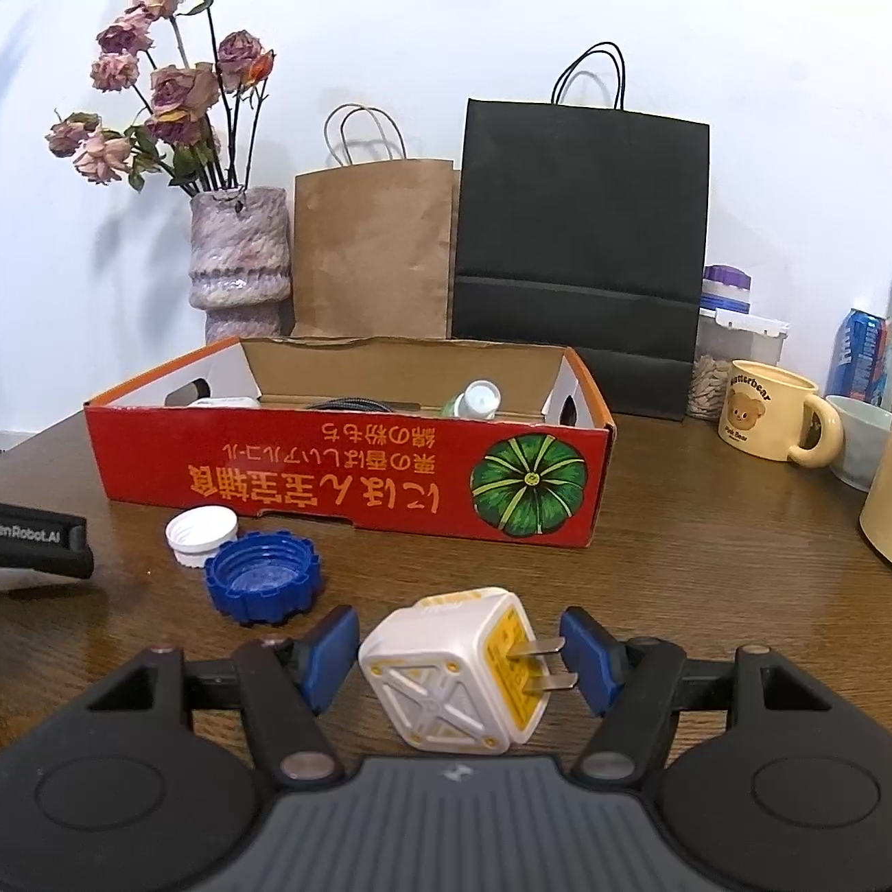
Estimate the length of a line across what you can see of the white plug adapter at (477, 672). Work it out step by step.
Real size: about 4.2 cm
Edge pixels: (374, 694), (535, 660)
Size in the image = sqrt((535 - 374)^2 + (694 - 660)^2) = 165 px
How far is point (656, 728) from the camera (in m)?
0.064
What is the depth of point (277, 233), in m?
0.521
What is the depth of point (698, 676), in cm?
8.7
